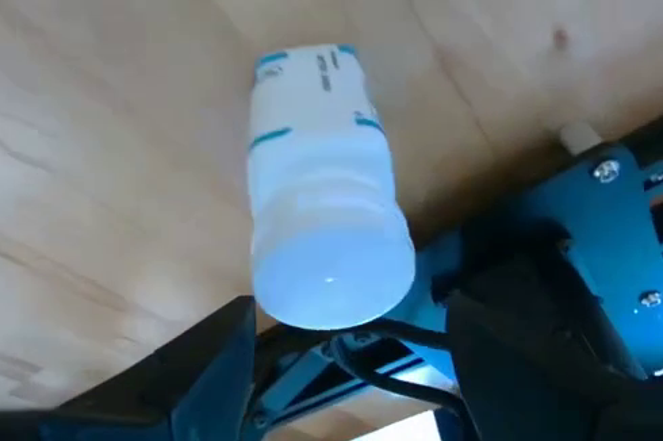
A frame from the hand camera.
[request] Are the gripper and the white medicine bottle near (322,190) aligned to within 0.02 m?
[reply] no
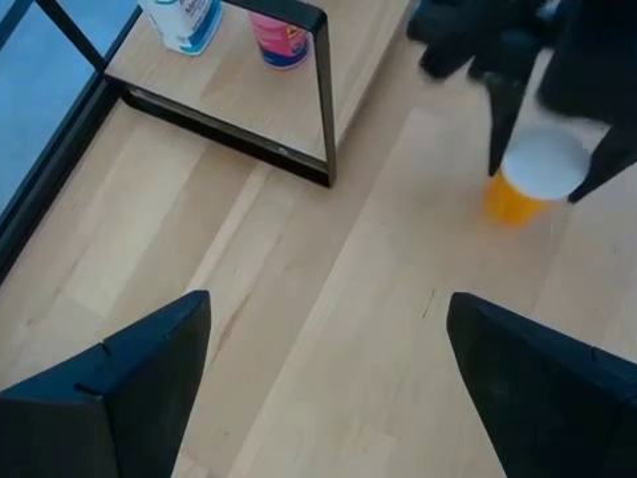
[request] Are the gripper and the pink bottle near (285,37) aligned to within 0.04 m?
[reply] no
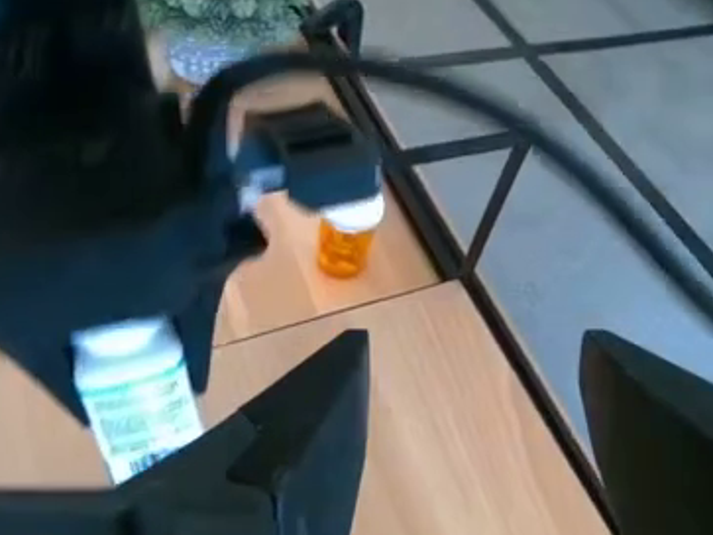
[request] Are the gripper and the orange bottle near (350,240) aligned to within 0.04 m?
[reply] no
